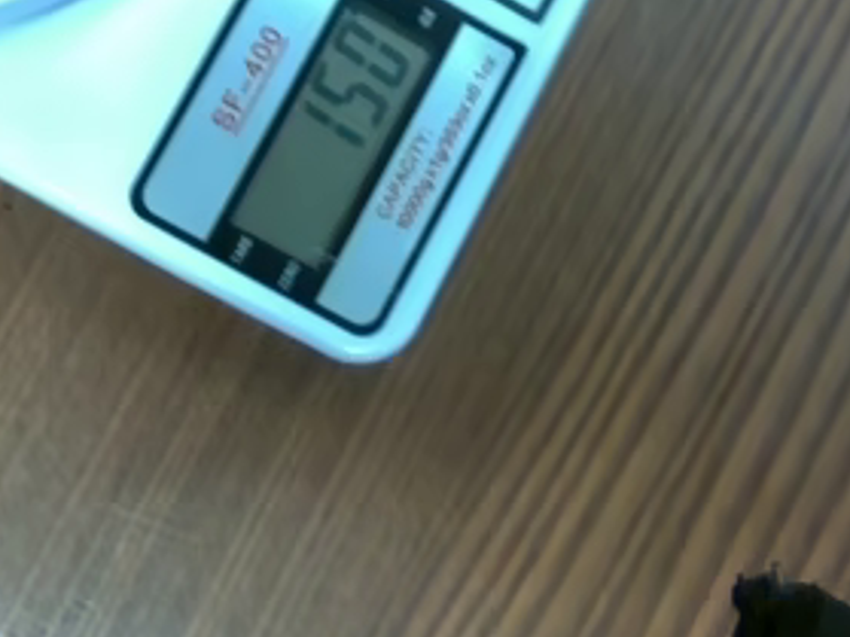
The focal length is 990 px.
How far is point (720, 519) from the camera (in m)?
0.214
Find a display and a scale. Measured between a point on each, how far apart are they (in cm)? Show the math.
Display: pixel (367, 71), depth ~ 19.9 cm
Scale: pixel (230, 47), depth ~ 19.5 cm
Difference across the image ~ 2.7 cm
Depth difference = 19.9 - 19.5 = 0.4 cm
Straight-line distance = sqrt(difference across the image**2 + depth difference**2) = sqrt(2.7**2 + 0.4**2) = 2.7 cm
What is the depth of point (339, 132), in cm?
19.8
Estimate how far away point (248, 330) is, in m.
0.214
